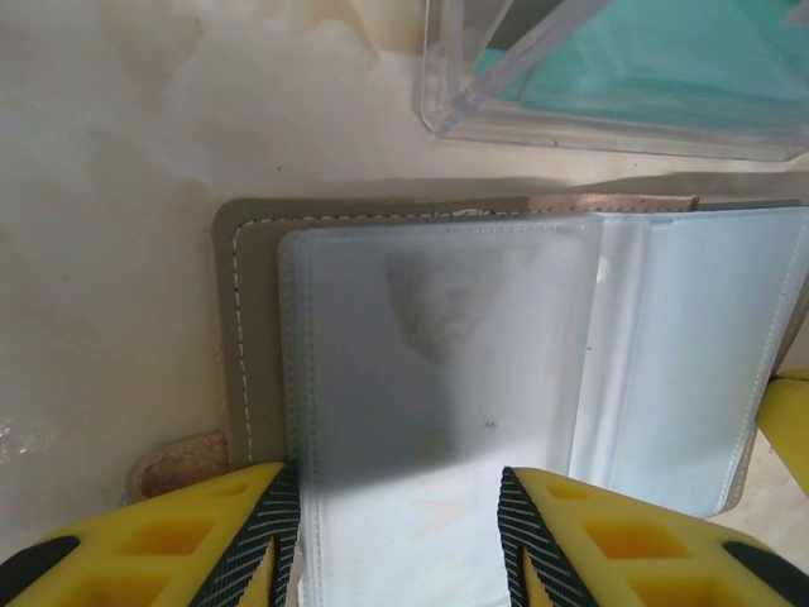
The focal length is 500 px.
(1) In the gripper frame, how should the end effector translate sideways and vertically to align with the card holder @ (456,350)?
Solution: 1.0 cm right / 2.4 cm up
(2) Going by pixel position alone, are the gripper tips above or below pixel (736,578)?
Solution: Above
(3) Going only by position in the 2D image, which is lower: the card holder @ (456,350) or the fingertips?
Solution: The fingertips
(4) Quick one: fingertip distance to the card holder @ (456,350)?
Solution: About 2.8 cm
